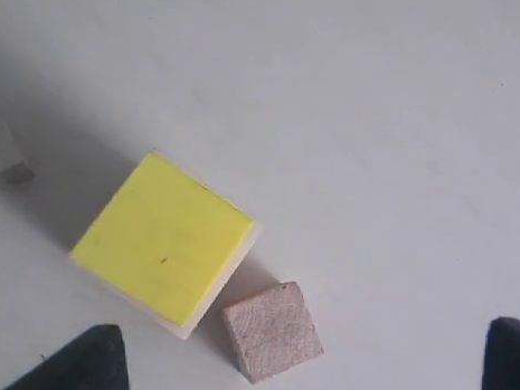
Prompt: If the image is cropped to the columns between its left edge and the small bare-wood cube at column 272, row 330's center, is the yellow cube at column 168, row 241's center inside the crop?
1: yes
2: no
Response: 1

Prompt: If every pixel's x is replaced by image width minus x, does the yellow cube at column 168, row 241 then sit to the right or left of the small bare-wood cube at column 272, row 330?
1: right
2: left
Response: 1

